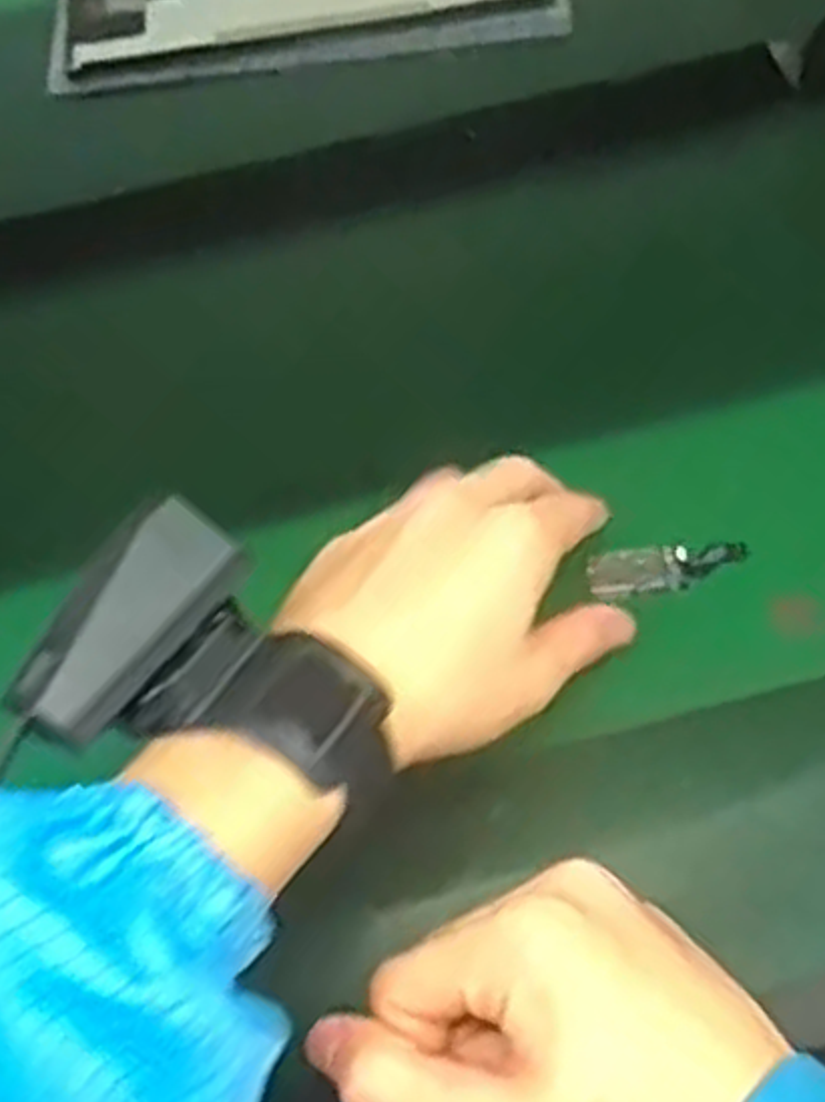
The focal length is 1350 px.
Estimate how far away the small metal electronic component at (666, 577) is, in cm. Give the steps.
Endpoints: (584, 573), (746, 559)
True size: about 6.1 cm
Size in pixels = sqrt((746 - 584)^2 + (573 - 559)^2) = 163 px
Depth = focal length * true size / size in pixels = 1350 * 6.1 / 163 = 50.5 cm
